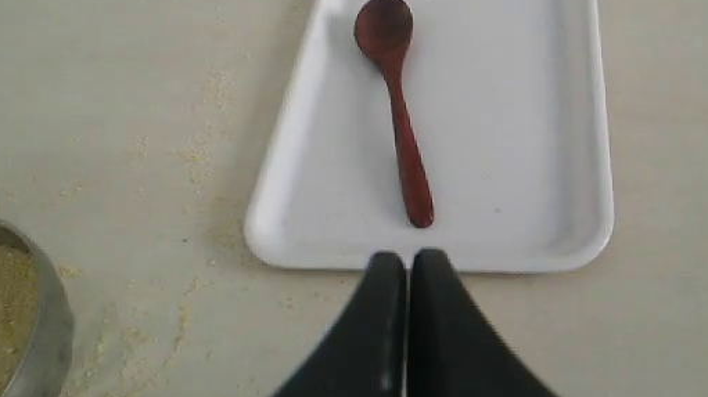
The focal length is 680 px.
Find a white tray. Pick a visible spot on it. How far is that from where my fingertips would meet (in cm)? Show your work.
Where the fingertips would meet: pixel (408, 299), depth ≈ 12.0 cm
White tray: pixel (505, 90), depth ≈ 41.7 cm
Ahead = object depth - fingertip depth = 41.7 - 12.0 = 29.7 cm
Right of the fingertips ≈ 5.8 cm
Down from the fingertips ≈ -4.9 cm
Distance = √(ahead² + right² + down²) = √(29.7² + 5.8² + (-4.9)²) = 30.7 cm
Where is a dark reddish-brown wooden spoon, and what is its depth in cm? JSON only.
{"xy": [384, 22], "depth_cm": 45.9}
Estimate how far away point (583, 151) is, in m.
0.373
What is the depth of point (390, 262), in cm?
11.0
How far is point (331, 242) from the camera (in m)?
0.372
